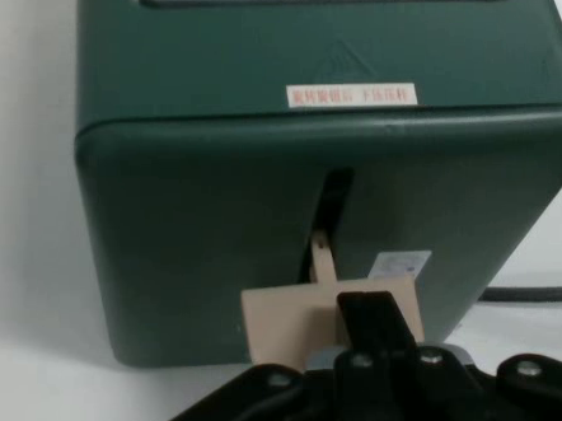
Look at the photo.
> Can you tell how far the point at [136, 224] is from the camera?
~7.7 inches
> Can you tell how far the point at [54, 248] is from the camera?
~12.8 inches
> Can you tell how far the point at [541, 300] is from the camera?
~13.3 inches
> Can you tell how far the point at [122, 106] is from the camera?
~6.8 inches
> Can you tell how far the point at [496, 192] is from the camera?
~8.0 inches
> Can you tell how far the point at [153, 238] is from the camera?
~8.0 inches
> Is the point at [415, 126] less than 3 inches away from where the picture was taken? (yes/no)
No
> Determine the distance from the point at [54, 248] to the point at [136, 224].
~5.7 inches
